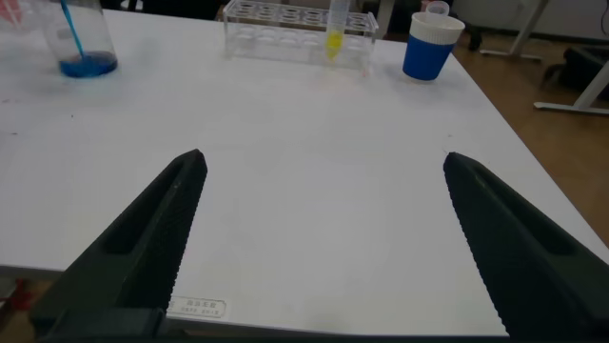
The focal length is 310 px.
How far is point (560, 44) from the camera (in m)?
3.147
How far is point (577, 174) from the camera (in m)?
1.559
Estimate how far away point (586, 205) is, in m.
1.398
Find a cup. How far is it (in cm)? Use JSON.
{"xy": [436, 29], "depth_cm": 44.0}
